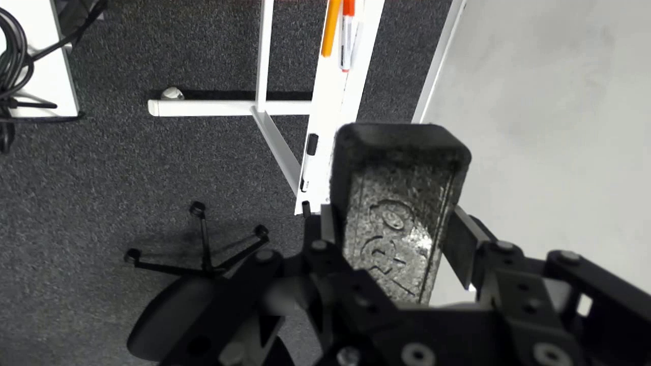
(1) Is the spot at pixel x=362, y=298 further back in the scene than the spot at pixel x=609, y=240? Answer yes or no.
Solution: no
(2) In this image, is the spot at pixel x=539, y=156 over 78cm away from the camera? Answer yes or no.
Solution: no
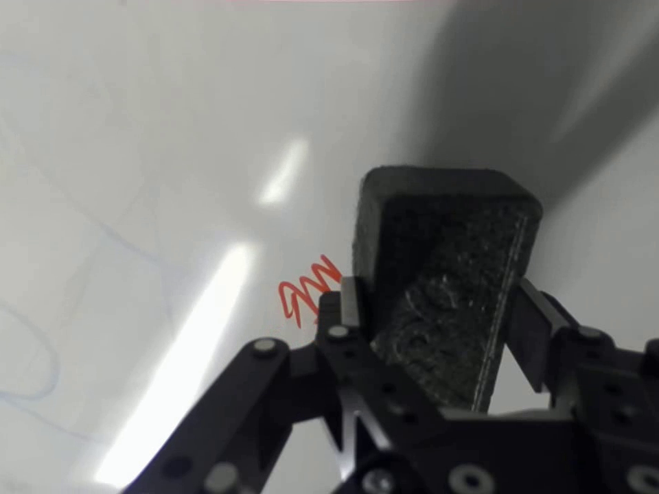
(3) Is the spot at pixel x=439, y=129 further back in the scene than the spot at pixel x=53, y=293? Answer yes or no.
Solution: no
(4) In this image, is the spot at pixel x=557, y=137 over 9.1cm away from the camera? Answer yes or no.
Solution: yes
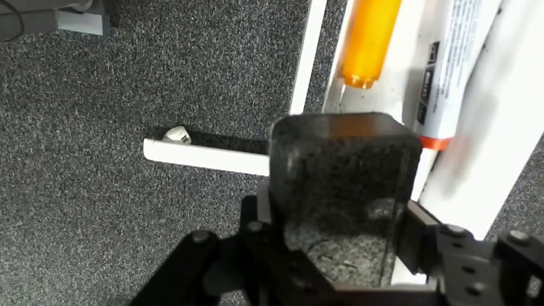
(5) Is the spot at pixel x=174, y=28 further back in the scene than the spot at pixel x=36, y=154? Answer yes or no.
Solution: no
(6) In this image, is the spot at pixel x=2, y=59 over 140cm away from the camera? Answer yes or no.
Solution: no
